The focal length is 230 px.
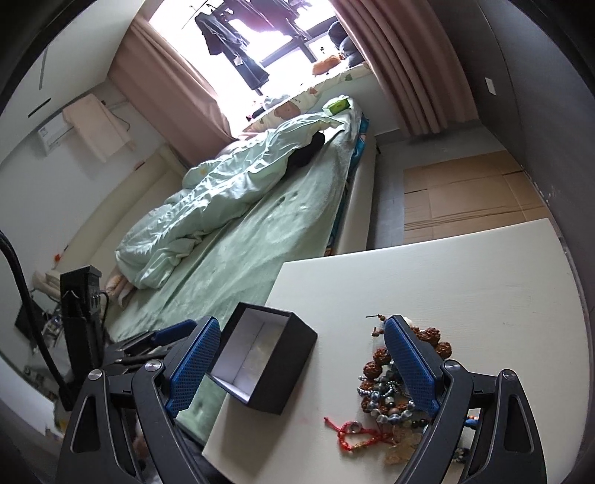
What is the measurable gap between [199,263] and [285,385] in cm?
55.3

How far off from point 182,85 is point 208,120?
1.402 feet

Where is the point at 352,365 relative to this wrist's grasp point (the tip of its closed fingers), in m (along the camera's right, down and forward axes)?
(0.054, 0.079, 0.092)

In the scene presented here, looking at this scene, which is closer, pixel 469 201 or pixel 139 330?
pixel 139 330

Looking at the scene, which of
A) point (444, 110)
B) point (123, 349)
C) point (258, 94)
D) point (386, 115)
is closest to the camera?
point (123, 349)

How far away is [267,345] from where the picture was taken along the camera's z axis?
0.992 feet

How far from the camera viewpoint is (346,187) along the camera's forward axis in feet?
2.628

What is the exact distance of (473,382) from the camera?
0.182 ft

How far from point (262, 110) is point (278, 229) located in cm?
200.0

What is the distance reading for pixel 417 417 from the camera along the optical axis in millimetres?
137

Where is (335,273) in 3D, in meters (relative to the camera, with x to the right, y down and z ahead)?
(0.050, 0.024, 0.327)

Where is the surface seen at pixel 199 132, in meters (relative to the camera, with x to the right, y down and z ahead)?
(-0.930, -1.145, 1.743)

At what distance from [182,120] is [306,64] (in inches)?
56.01

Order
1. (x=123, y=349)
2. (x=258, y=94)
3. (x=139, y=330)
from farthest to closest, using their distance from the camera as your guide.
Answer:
(x=258, y=94), (x=139, y=330), (x=123, y=349)

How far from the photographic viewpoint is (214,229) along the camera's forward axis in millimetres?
811

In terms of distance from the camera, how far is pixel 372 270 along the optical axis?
0.293 meters

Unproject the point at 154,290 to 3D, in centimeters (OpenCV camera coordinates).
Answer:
(-62.7, 14.4, 83.3)

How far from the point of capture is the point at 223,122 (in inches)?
62.64

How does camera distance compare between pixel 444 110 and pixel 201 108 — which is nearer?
pixel 444 110

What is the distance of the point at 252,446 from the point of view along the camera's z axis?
0.199 meters

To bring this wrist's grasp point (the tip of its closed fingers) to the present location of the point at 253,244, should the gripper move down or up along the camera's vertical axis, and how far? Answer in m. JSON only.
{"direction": "up", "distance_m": 0.065}

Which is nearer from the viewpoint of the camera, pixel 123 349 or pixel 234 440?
pixel 123 349

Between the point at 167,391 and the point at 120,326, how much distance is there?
124.4 centimetres

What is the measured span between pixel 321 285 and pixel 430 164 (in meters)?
1.162

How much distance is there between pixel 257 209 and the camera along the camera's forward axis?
68.8cm

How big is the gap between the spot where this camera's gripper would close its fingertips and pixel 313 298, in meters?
0.193

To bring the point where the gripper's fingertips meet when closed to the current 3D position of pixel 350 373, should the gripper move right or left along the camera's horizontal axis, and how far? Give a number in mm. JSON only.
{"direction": "right", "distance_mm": 52}
